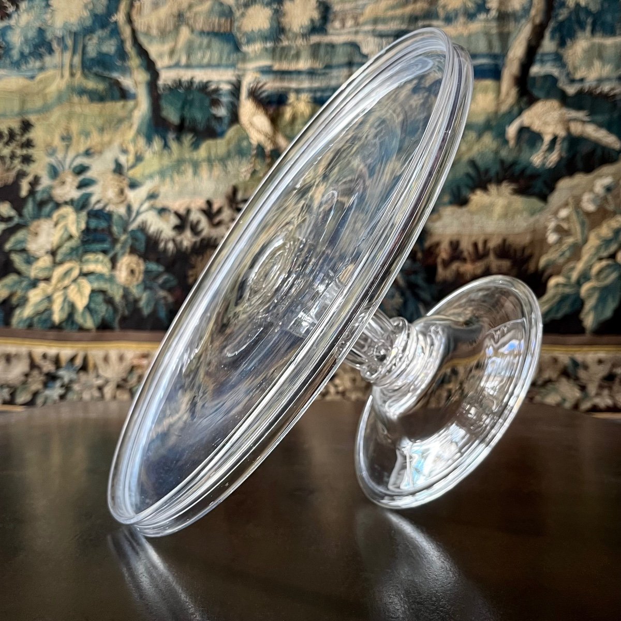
Question: How distant is the glass pedestal foot at (442, 388) from the ribbed glass rim at (342, 329) (inches)?
Answer: roughly 5.3 in

Question: What distance is the ribbed glass rim at (342, 329) from the camera at (inches)?
Answer: roughly 12.7 in

Question: what is distance of the surface at (448, 518) to the camera
Use inches.
Answer: roughly 16.4 in

Question: Along the viewing direction, how far away is the glass pedestal foot at (442, 388) (inches)?
Answer: roughly 17.4 in

Question: From the camera, how far is the surface at (578, 518) (inches)?
Answer: roughly 16.3 in

